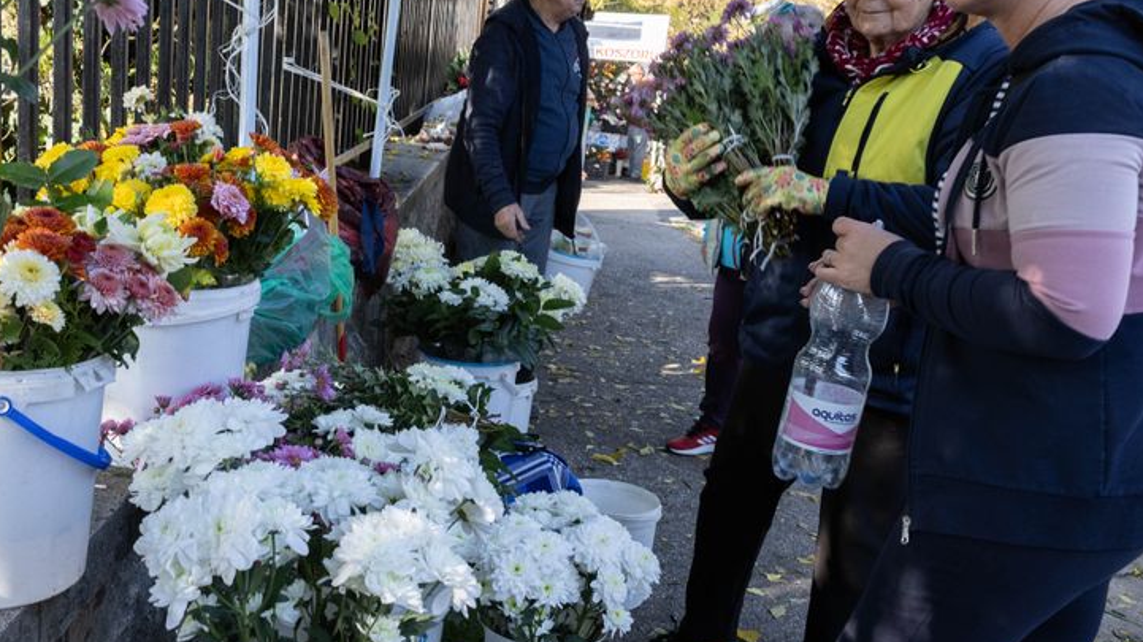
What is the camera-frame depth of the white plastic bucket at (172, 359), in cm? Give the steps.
Edges: (103, 419), (259, 283)
Actual size across the line of sight ≈ 42.3 cm
Size in the image = sqrt((259 - 103)^2 + (419 - 283)^2) = 207 px
Focal length ≈ 1210 px
Distance = focal length * actual size / size in the image = 1210 * 42.3 / 207 = 247.3 cm
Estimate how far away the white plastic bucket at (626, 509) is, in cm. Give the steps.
Edges: (581, 480), (655, 540)
Actual size across the line of sight ≈ 28.3 cm
Size in the image = sqrt((655 - 581)^2 + (540 - 480)^2) = 95 px
Distance = focal length * actual size / size in the image = 1210 * 28.3 / 95 = 360.5 cm
